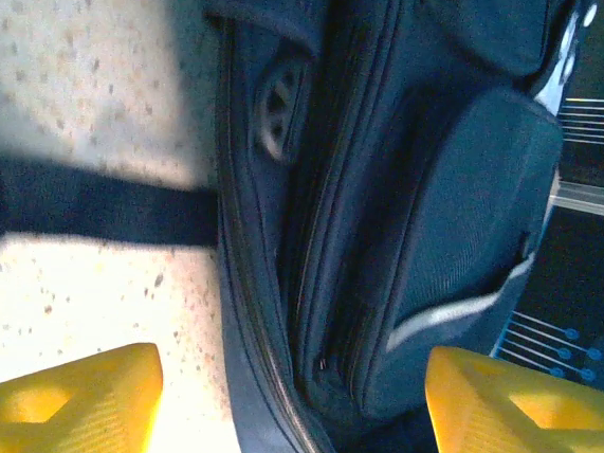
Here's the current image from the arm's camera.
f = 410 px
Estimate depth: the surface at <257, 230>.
13.7 cm
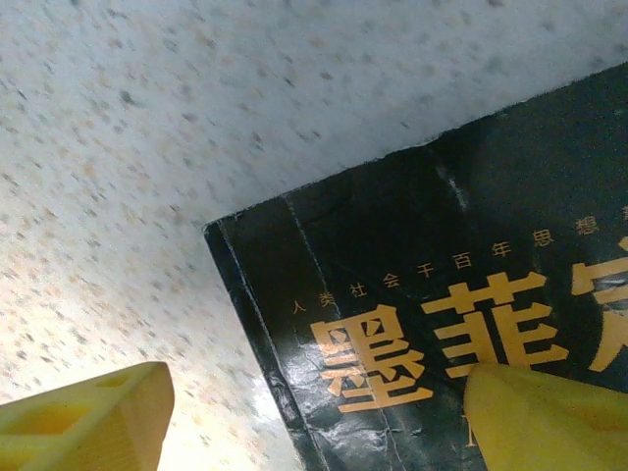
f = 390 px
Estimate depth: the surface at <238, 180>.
10.8 cm
